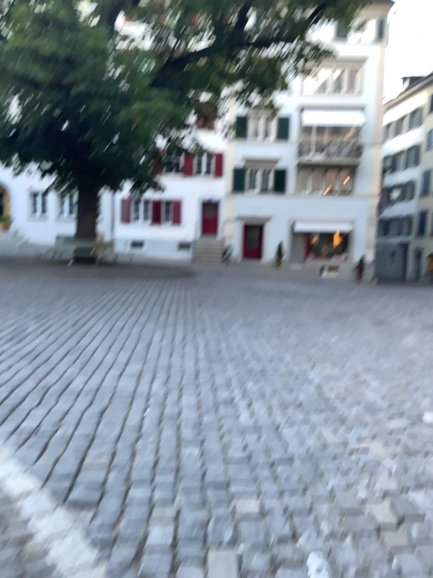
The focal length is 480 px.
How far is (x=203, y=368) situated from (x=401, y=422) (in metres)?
1.86

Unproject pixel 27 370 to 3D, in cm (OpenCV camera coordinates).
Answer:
(-168, 78, 429)

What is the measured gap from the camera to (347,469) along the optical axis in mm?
2756

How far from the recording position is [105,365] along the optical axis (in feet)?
14.8

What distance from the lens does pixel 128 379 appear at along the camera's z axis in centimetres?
417

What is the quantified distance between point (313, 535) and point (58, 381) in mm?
2595

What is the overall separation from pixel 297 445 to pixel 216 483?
72 centimetres

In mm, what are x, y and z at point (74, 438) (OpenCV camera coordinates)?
(-883, 971, 3020)

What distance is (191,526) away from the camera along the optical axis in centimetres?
217

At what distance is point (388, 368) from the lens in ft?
15.7

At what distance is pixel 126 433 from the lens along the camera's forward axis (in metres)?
3.11

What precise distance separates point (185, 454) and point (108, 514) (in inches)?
28.3

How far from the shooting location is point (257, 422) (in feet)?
11.1

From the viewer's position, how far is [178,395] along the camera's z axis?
3.85 metres

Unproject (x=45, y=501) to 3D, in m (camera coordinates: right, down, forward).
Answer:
(-0.82, 1.05, 2.32)

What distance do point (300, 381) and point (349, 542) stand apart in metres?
2.25

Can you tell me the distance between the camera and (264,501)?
7.86 feet
